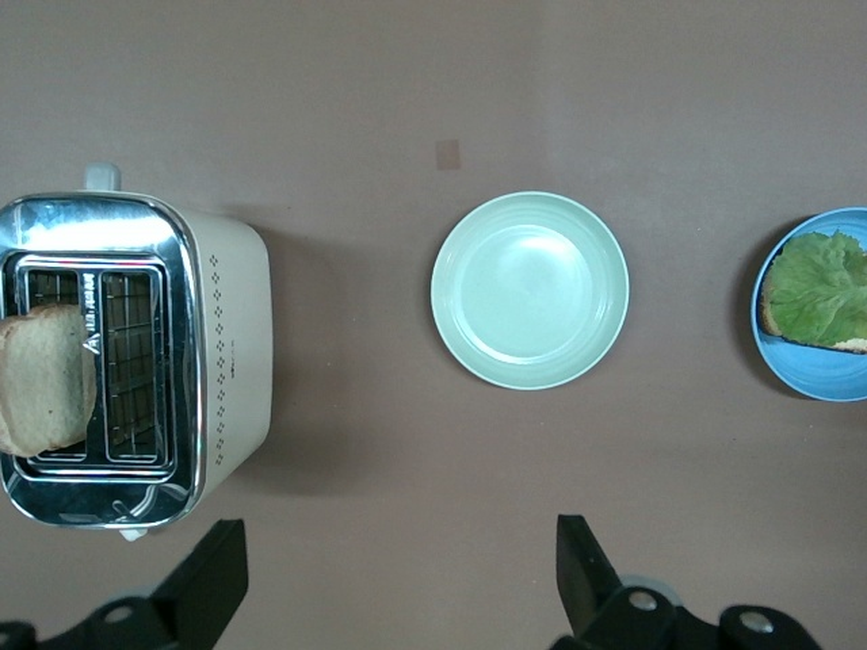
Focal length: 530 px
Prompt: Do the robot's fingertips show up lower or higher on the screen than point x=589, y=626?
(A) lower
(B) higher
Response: (B) higher

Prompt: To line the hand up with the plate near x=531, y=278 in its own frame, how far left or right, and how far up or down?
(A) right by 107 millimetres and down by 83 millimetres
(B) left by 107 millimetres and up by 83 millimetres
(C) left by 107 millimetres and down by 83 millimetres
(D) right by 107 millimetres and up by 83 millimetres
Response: (D) right by 107 millimetres and up by 83 millimetres

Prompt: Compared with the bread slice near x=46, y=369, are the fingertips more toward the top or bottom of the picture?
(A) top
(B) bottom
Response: (B) bottom

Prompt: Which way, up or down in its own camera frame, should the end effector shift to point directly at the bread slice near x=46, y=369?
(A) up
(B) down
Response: (A) up

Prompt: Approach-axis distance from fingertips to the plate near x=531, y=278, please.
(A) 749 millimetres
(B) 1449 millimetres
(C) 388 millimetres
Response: (C) 388 millimetres

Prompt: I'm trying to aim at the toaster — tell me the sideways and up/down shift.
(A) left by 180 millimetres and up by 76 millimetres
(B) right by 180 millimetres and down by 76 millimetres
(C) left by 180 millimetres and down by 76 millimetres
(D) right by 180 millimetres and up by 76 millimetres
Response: (A) left by 180 millimetres and up by 76 millimetres

